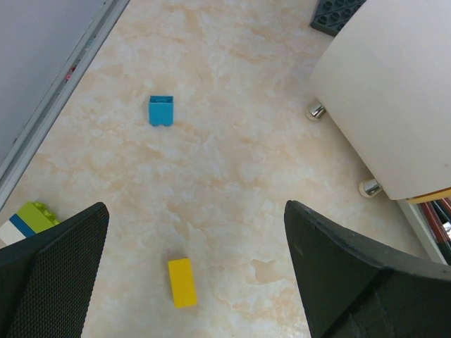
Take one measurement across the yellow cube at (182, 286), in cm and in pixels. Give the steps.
True span ≈ 5.0 cm
Endpoints: (178, 259), (186, 306)
Span in the image = √((186 - 178)² + (306 - 259)²) = 48 px
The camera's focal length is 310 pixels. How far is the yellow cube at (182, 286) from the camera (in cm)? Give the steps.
Depth = focal length · true span / span in the image = 310 · 5.0 / 48 = 32.3 cm
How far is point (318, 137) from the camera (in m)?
0.422
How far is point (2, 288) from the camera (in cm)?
6.8
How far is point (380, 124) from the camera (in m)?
0.288
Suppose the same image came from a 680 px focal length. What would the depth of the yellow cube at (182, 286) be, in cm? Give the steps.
Depth = focal length · true span / span in the image = 680 · 5.0 / 48 = 70.8 cm
